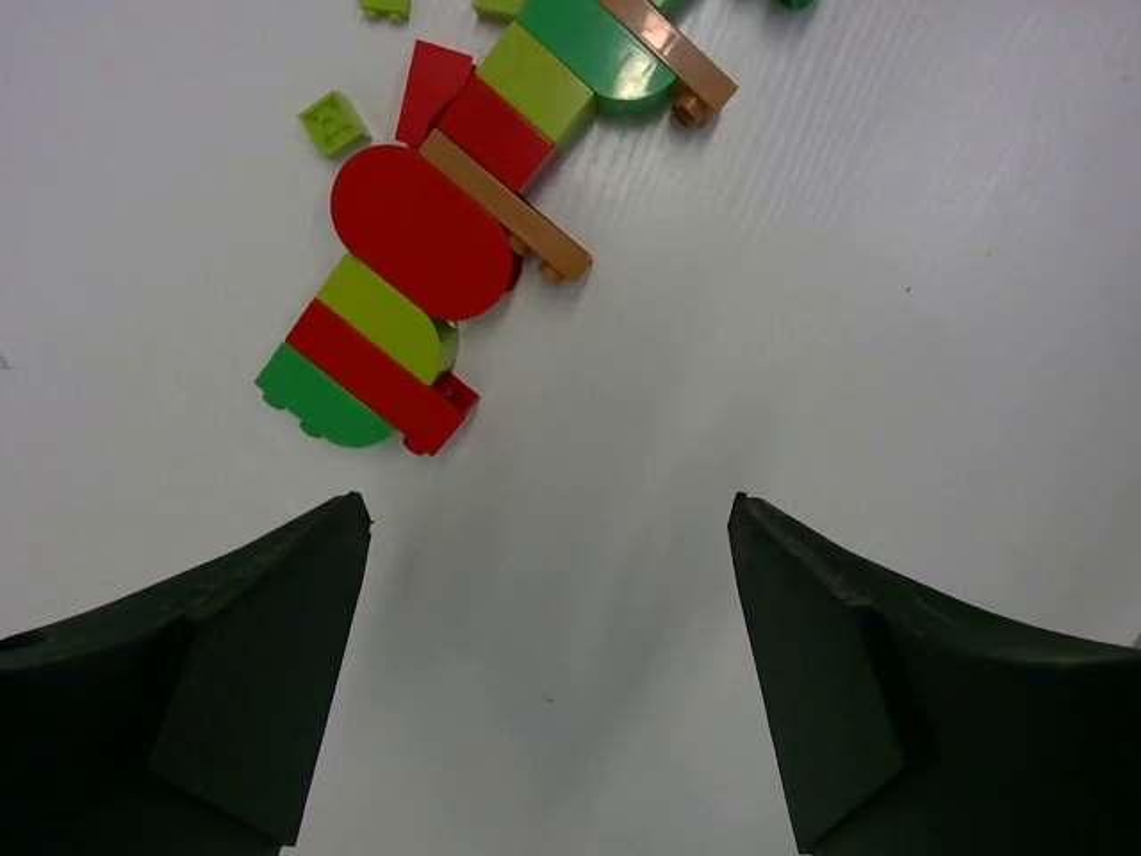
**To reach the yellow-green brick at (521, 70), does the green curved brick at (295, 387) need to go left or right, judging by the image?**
right

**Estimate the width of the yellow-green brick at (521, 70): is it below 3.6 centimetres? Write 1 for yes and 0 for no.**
1

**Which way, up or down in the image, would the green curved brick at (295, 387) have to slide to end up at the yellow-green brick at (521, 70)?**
up

